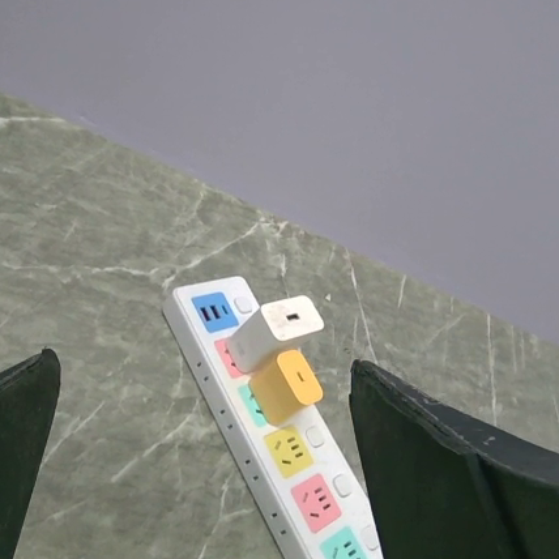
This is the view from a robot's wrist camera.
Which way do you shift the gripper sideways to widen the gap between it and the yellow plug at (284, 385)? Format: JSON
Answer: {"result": "left"}
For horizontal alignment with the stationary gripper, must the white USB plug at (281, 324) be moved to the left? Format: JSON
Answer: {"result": true}
